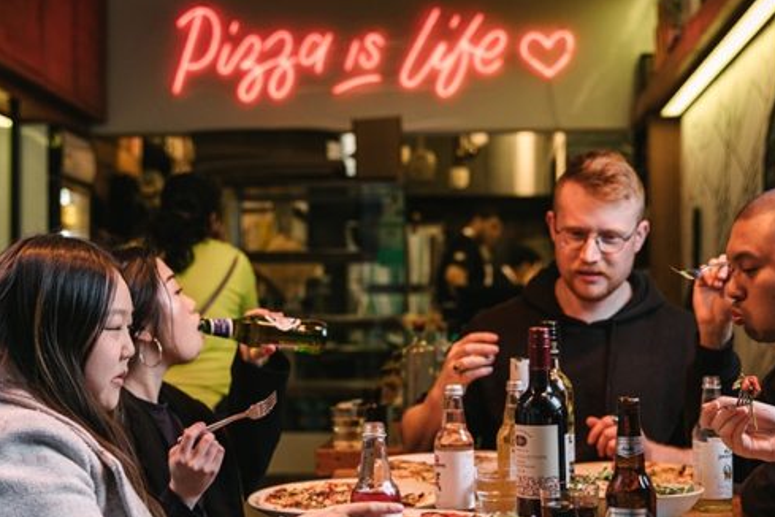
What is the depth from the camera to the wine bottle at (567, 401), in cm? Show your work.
Edges: (548, 320), (571, 481)
Actual span across the line of sight: about 31.0 cm
Span in pixels = sqrt((571 - 548)^2 + (481 - 320)^2) = 163 px
Focal length: about 1170 px
Distance = focal length * actual span / span in pixels = 1170 * 31.0 / 163 = 222.5 cm
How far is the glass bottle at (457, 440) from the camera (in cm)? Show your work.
Edges: (451, 384), (457, 510)
Actual span across the line of sight: about 23.4 cm
Span in pixels = sqrt((457 - 451)^2 + (510 - 384)^2) = 126 px
Distance = focal length * actual span / span in pixels = 1170 * 23.4 / 126 = 217.3 cm
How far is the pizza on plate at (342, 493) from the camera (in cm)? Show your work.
Edges: (254, 500), (435, 495)
Actual span across the line of sight: about 36.6 cm
Span in pixels = sqrt((435 - 254)^2 + (500 - 495)^2) = 181 px
Distance = focal length * actual span / span in pixels = 1170 * 36.6 / 181 = 236.6 cm
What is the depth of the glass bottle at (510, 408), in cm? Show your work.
Edges: (520, 357), (503, 477)
Actual span across the line of sight: about 22.5 cm
Span in pixels = sqrt((520 - 503)^2 + (477 - 357)^2) = 121 px
Distance = focal length * actual span / span in pixels = 1170 * 22.5 / 121 = 217.6 cm
